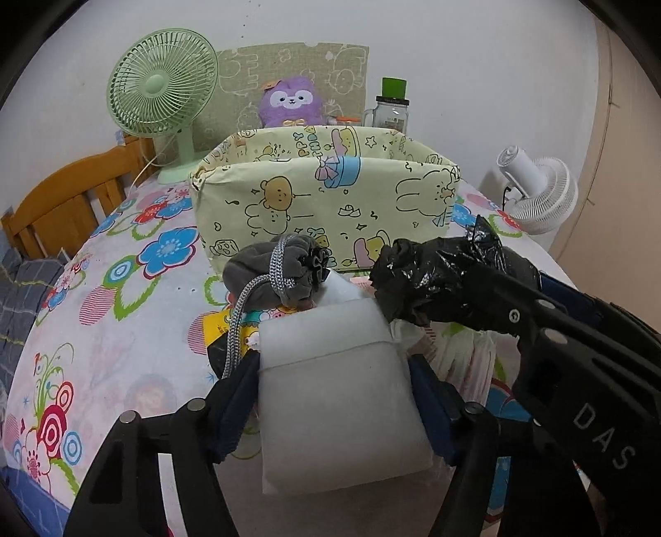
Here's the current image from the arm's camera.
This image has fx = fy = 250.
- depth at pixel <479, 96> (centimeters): 50
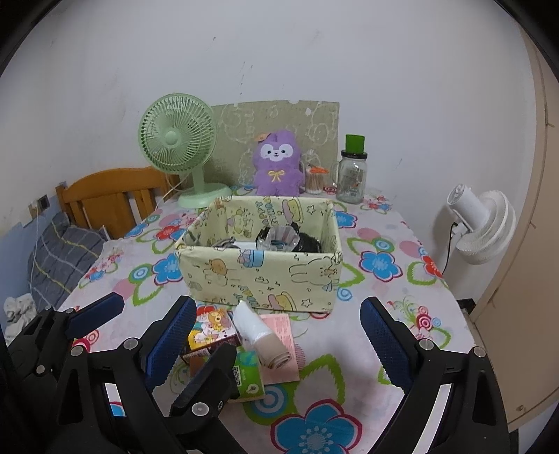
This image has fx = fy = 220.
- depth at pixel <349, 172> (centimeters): 52
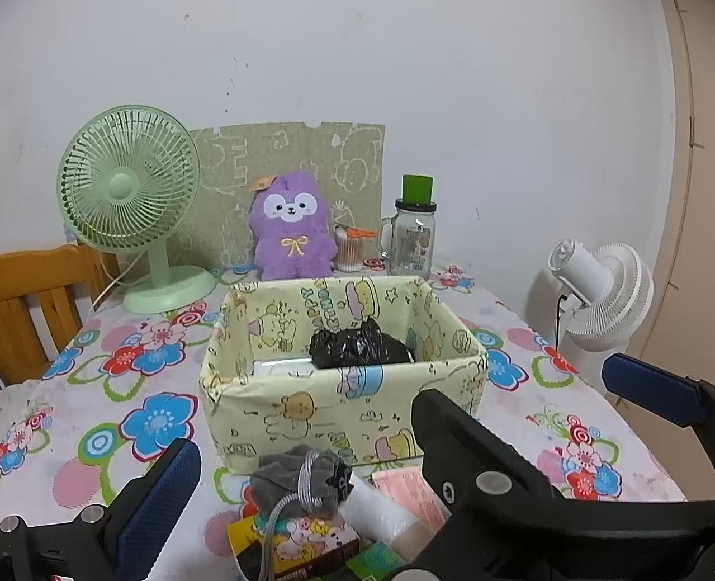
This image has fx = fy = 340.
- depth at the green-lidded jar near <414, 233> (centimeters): 58
